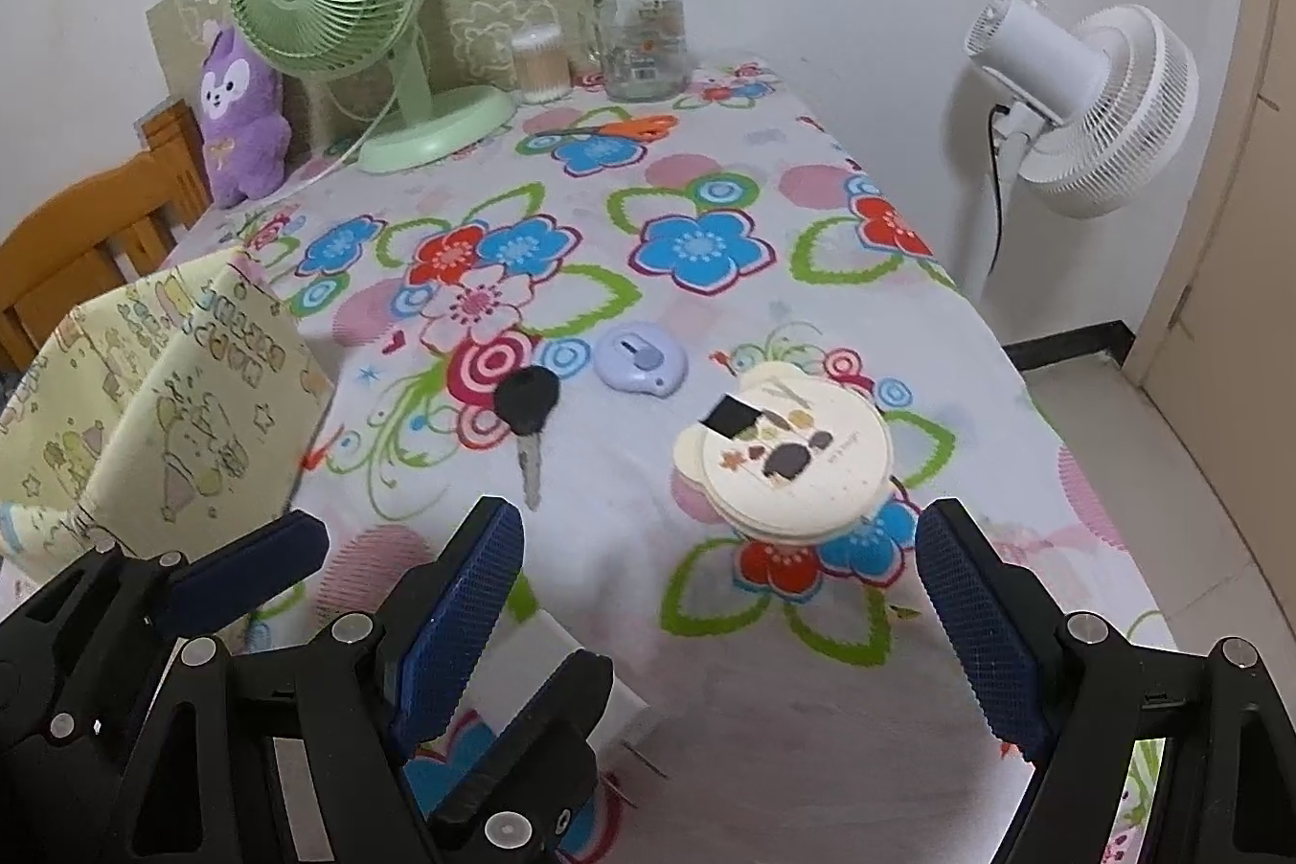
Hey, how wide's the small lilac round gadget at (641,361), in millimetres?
About 44 mm.
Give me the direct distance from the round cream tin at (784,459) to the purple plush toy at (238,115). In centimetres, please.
The distance is about 65.9 cm.
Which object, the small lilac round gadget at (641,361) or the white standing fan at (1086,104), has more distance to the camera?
My answer is the white standing fan.
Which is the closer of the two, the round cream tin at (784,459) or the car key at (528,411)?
The nearer one is the round cream tin.
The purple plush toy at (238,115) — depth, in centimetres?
44.4 cm or so.
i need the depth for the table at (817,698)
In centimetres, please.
I'd estimate 15.6 cm.
